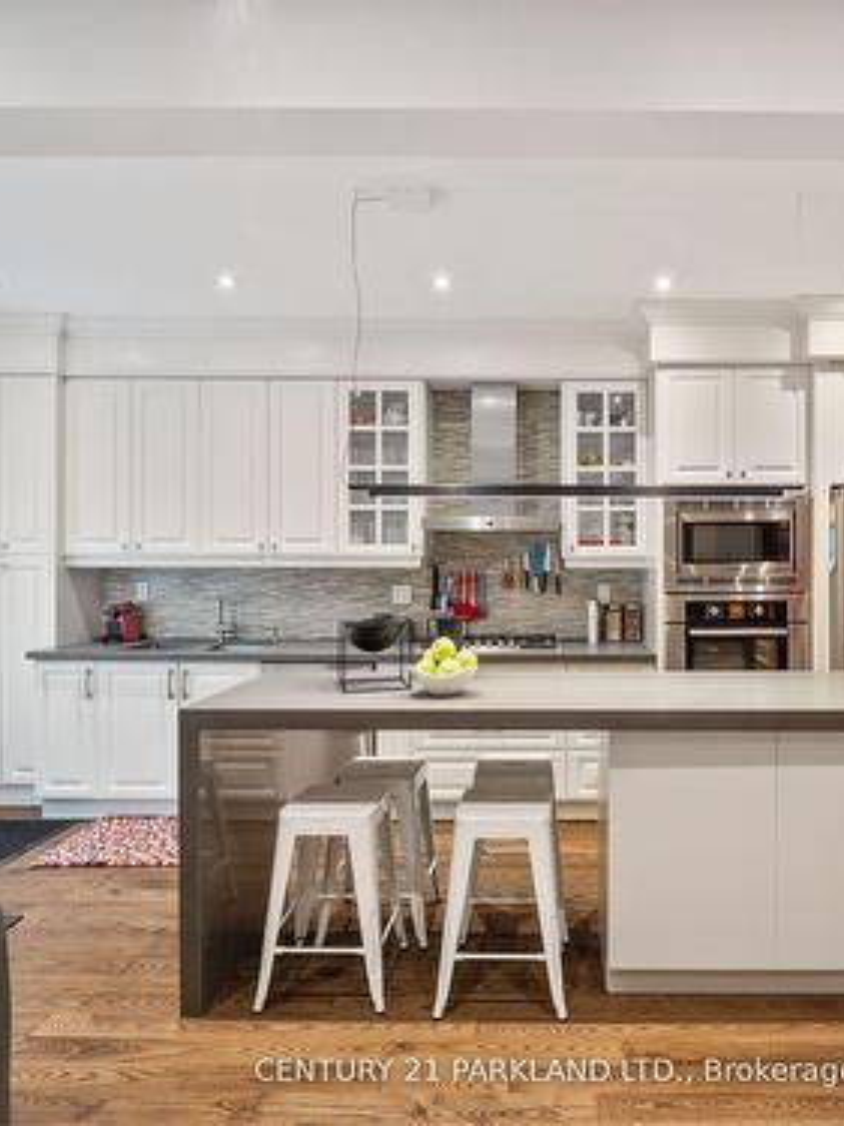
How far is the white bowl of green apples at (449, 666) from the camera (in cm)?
295.1
